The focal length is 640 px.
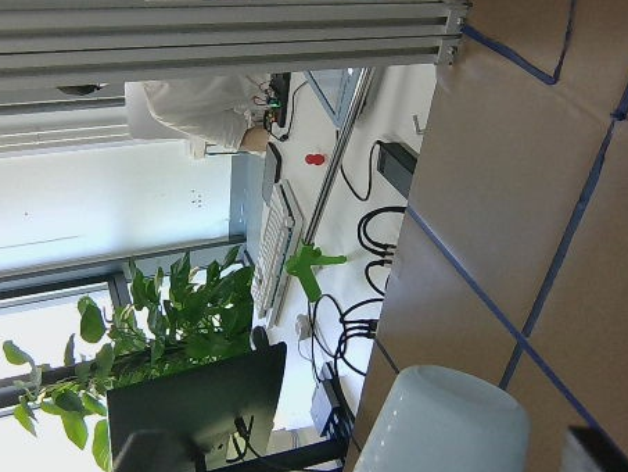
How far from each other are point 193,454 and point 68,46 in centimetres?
93.7

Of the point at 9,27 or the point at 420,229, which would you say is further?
the point at 420,229

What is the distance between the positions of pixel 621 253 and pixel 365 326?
579 mm

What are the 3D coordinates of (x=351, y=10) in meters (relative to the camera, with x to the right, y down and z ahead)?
(0.035, -0.208, 0.589)

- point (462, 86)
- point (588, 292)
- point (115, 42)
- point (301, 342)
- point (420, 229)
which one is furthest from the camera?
point (301, 342)

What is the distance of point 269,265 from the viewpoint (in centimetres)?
156.2

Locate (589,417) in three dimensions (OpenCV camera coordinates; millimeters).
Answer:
(247, 162, 583)

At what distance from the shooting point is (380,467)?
0.26 meters

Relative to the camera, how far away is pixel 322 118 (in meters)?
1.19

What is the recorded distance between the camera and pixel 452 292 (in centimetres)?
75.5

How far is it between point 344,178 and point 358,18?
55.5cm

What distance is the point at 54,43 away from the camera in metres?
0.50

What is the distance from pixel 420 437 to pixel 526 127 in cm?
41.6

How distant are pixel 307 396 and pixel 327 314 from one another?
281mm

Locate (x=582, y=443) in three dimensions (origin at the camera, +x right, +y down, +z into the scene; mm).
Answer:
(56, 43, 136)

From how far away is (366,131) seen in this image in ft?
3.42

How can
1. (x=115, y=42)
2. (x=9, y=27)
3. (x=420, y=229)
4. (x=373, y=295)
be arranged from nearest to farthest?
(x=9, y=27) → (x=115, y=42) → (x=420, y=229) → (x=373, y=295)

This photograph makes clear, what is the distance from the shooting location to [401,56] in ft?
2.09

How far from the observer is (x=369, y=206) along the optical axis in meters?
1.08

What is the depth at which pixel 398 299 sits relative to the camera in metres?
0.88

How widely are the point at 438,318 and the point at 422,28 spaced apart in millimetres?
348

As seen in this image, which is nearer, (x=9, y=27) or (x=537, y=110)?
(x=9, y=27)

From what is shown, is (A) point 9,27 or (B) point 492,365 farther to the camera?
(B) point 492,365
